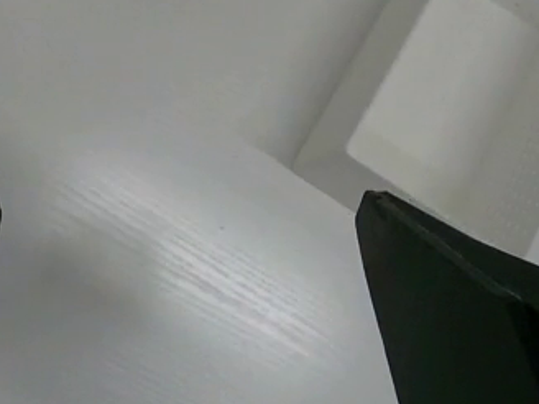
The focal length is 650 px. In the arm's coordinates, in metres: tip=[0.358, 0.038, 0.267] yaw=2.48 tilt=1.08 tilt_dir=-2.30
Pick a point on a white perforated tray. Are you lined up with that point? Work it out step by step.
White perforated tray: pixel (485, 96)
Where the gripper would land if lowered straight down: (118, 241)
Gap right in the picture ≈ 0.269 m
Gap up in the picture ≈ 0.105 m
Picture right, in the arm's axes = (cos(yaw), sin(yaw)) = (cos(2.48), sin(2.48)) = (-0.789, 0.614)
Picture up, in the arm's axes = (-sin(yaw), cos(yaw)) = (-0.614, -0.789)
Move = gap right * picture right + gap up * picture up = 0.269 * (-0.789, 0.614) + 0.105 * (-0.614, -0.789) = (-0.277, 0.082) m
Goal = tip + move = (0.358, 0.038) + (-0.277, 0.082) = (0.081, 0.120) m
Length of the move = sqrt((-0.277)^2 + 0.082^2) = 0.289 m
Lined up (within 0.02 m)? 0.289 >= 0.02, so no
